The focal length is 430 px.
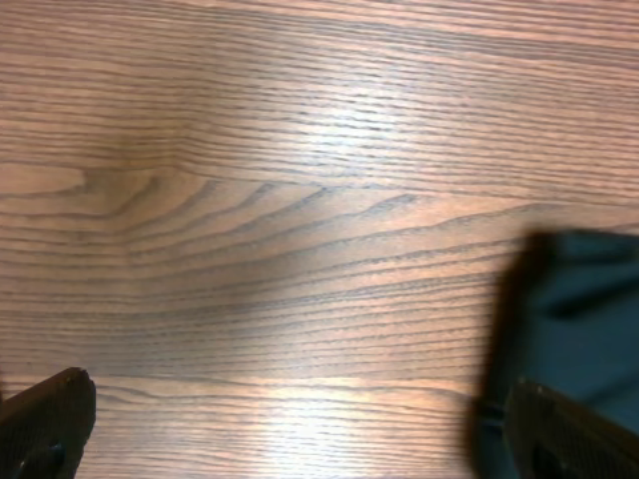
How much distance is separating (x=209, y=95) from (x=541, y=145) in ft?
0.644

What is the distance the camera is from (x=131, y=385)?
25.8 cm

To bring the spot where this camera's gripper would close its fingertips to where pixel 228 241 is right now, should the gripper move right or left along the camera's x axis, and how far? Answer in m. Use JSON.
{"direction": "left", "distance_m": 0.048}

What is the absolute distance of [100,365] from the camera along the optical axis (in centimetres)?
25.3

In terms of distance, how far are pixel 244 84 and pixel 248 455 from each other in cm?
22.9

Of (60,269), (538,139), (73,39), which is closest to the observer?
(73,39)

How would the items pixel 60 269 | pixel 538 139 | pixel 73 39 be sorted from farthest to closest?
pixel 538 139 → pixel 60 269 → pixel 73 39

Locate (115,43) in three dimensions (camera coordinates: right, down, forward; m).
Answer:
(-0.107, -0.103, 0.221)

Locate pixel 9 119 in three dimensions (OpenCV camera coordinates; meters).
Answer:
(-0.164, -0.064, 0.220)

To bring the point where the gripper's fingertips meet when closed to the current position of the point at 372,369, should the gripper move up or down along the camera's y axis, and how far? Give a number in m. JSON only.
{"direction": "down", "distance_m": 0.049}

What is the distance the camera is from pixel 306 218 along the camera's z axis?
0.253 meters

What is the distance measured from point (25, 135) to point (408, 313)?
24.0 centimetres

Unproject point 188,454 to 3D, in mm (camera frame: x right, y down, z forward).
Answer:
(-84, 138, 272)

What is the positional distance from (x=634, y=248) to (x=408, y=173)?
156 mm

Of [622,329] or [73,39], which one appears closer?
[73,39]

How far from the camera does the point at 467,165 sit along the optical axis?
0.852 feet

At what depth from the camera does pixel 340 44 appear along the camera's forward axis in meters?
0.237

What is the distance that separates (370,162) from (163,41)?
13.0 centimetres

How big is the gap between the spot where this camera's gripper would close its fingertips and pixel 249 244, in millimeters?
163

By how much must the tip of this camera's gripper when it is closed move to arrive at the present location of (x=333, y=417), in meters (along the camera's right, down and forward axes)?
(0.013, 0.081, 0.185)

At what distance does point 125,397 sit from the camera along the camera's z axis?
0.849 ft

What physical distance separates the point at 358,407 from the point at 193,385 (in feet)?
0.349

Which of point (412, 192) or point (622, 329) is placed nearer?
point (412, 192)

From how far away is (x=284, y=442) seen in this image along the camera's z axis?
0.917ft

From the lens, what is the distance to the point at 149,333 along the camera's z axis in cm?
25.3

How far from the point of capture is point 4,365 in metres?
0.245
